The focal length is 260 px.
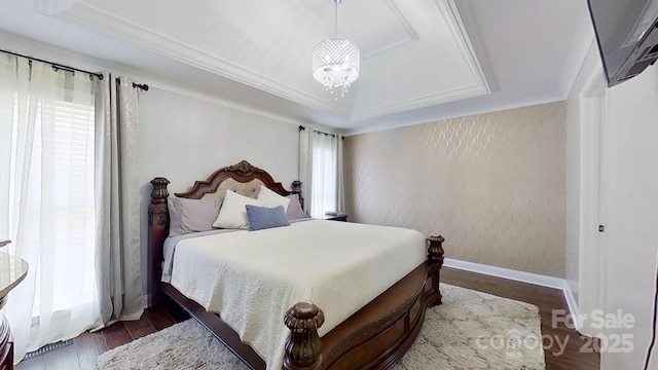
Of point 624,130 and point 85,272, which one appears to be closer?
point 624,130

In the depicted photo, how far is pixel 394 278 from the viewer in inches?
80.6

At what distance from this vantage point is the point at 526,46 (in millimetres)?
2203

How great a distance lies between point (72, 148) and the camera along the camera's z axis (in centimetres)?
220

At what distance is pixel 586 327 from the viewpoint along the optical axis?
7.05 ft

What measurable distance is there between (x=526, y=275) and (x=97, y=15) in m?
5.02

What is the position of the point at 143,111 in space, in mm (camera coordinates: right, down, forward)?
(-1906, -755, 2652)

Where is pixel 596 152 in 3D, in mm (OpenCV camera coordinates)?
(2196, -265, 2117)

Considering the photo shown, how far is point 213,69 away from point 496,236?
4.04m

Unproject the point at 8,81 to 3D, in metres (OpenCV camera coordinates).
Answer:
(-2.37, -0.76, 1.91)

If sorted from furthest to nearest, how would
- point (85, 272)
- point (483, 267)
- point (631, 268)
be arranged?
point (483, 267), point (85, 272), point (631, 268)

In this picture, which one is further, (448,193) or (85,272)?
(448,193)

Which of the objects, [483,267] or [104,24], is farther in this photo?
[483,267]

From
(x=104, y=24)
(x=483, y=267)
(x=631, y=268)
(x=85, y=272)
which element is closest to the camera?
(x=631, y=268)

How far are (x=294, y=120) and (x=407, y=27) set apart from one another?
2147 millimetres

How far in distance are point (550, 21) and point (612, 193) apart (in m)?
1.32

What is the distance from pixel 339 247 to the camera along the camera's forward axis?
81.9 inches

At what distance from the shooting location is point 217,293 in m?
1.75

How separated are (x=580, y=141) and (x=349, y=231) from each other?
223 cm

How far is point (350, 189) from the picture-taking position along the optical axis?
515 cm

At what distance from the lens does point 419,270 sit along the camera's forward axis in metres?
2.41

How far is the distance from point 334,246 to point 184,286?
1.26 meters

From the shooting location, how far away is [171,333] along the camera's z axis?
6.95 feet
